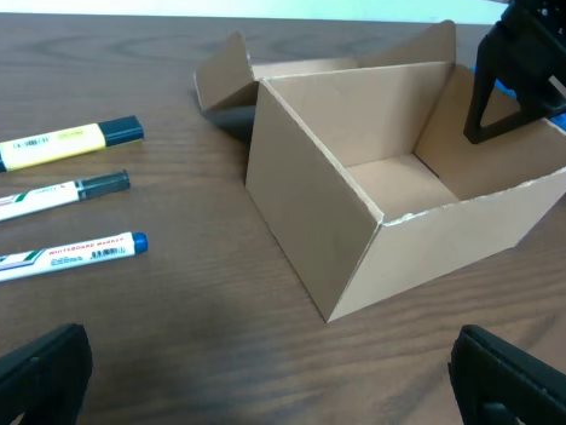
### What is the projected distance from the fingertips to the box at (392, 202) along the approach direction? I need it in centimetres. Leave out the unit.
24.0

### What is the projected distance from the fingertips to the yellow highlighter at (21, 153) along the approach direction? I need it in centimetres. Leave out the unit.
21.5

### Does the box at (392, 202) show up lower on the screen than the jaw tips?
no

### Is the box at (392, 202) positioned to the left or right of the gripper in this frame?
right

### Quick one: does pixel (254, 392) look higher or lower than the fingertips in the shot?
lower

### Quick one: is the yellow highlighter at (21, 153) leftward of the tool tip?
yes

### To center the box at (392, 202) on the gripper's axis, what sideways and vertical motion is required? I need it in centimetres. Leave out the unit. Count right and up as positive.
10.9, -7.5

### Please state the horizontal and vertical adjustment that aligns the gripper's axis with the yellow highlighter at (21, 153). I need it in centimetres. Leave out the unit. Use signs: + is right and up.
-18.8, -2.2

